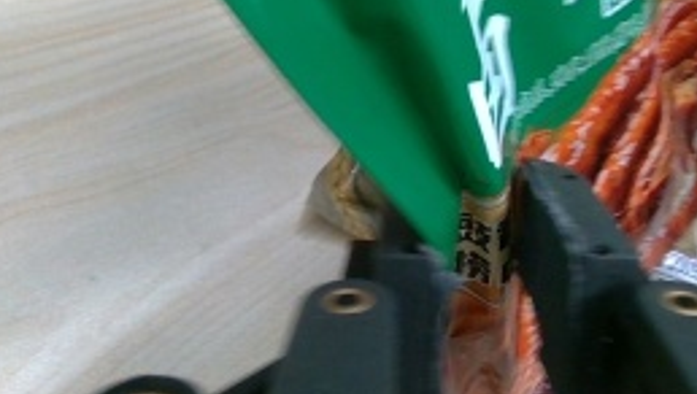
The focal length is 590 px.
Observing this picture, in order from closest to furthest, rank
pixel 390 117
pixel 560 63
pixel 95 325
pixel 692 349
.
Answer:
pixel 692 349
pixel 390 117
pixel 560 63
pixel 95 325

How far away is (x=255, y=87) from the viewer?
0.20 m

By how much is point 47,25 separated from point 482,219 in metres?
0.16

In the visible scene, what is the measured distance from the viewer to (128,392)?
6.6 centimetres

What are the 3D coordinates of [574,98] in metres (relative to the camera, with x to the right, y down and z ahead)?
(0.045, -0.020, 0.112)

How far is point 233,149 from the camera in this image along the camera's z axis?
7.33 inches

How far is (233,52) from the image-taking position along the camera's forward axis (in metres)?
0.21

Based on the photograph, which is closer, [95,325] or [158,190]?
[95,325]

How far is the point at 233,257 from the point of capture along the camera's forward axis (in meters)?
0.17

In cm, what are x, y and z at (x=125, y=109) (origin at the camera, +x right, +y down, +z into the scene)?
(-6.5, -2.6, 18.3)

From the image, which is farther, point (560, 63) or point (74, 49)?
point (74, 49)

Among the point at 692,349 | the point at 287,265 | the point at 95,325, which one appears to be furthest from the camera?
the point at 287,265

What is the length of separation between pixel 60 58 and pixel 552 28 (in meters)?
0.15

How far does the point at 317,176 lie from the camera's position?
0.18 metres

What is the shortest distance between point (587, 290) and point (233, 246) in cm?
11.2

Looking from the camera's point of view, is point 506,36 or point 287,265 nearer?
point 506,36

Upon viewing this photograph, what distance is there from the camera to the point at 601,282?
74 mm

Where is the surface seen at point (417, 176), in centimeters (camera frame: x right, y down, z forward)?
(1.0, -0.3, 8.5)

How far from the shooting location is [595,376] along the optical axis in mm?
76

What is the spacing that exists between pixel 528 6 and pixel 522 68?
1.0cm

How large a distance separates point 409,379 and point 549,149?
0.06 meters

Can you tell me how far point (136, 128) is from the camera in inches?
7.09

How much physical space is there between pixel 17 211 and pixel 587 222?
0.14 m
